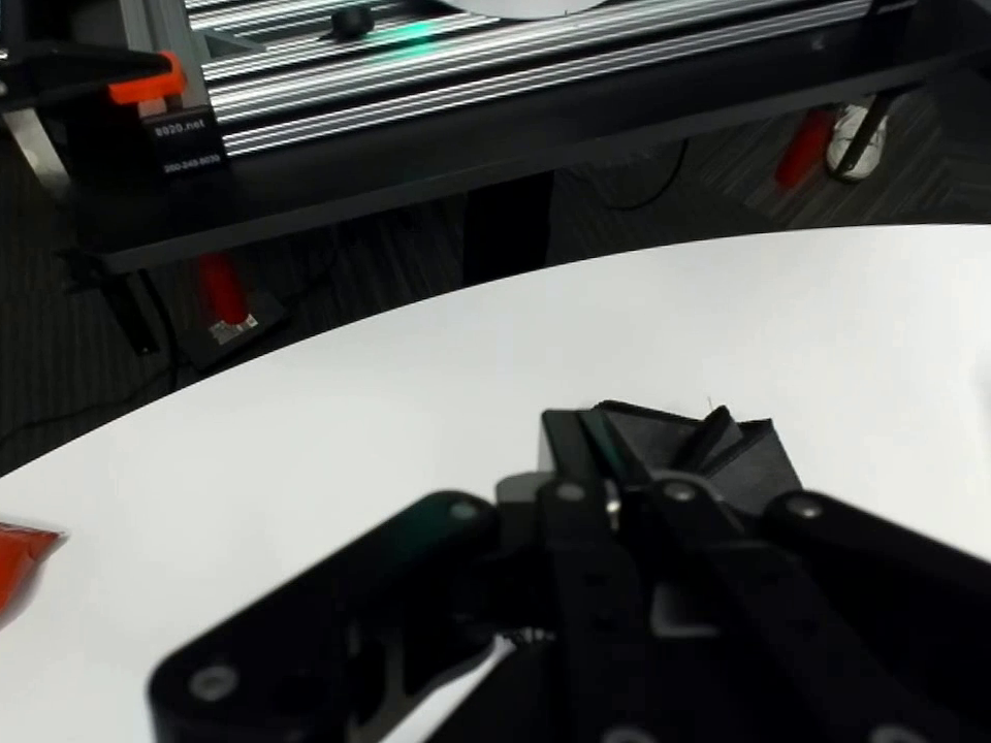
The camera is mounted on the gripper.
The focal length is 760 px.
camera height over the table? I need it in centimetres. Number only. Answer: 38.1
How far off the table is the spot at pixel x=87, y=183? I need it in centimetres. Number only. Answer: 9.1
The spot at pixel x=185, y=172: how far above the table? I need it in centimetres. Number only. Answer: 9.3
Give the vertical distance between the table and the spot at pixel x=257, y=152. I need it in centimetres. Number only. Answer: 9.2
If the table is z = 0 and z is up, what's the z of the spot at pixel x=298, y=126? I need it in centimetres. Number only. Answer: 10.2
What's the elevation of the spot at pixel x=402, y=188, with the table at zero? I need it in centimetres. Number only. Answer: 8.8
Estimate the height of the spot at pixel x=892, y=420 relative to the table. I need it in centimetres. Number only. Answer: 0.0
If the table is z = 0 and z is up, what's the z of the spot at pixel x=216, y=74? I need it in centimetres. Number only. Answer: 12.7
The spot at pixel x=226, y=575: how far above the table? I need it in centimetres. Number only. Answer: 0.0
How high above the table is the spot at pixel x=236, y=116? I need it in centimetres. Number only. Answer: 11.6
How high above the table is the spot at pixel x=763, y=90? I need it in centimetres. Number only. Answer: 9.3
